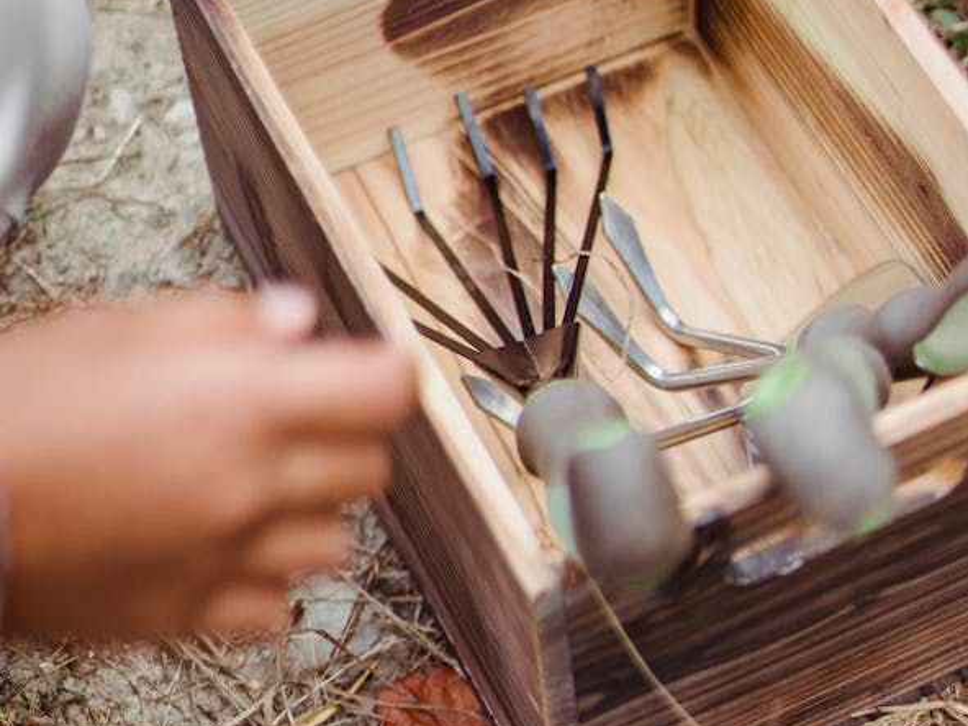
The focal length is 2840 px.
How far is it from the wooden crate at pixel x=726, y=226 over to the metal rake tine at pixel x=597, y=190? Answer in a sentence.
That's roughly 0.2 ft.
